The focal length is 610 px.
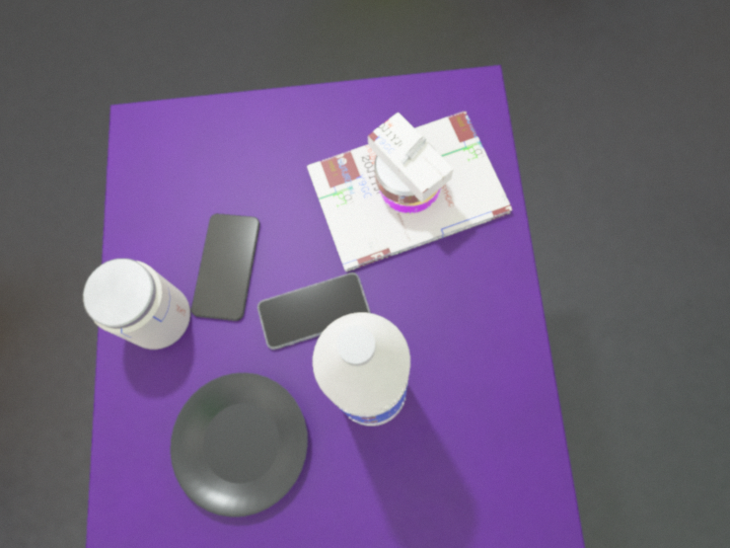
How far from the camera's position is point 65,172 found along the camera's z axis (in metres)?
1.97

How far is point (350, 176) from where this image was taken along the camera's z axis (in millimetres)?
849

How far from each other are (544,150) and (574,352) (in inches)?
24.92

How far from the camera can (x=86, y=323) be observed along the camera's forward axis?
180.9 cm

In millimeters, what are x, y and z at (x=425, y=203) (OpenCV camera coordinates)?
(80, -93, 804)

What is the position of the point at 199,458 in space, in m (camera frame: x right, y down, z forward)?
(-0.205, 0.228, 0.751)

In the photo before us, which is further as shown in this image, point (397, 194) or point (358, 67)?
point (358, 67)

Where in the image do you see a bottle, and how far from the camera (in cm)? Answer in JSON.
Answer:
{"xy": [363, 367], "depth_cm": 49.3}

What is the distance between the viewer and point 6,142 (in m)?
2.01

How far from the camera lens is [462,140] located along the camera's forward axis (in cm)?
85.6

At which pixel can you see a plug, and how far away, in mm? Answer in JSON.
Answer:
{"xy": [413, 149], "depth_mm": 733}

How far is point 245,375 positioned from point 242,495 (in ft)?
0.47

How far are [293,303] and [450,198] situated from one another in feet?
0.84

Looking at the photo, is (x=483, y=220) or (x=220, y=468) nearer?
(x=220, y=468)

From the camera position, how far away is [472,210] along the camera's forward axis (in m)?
0.82

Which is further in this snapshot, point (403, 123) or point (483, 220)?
point (483, 220)

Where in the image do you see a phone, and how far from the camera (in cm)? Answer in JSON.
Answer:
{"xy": [310, 310], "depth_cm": 79.8}

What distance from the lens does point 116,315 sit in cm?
68.3

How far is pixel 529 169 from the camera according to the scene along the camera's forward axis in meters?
1.89

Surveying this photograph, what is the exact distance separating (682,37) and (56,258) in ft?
6.98
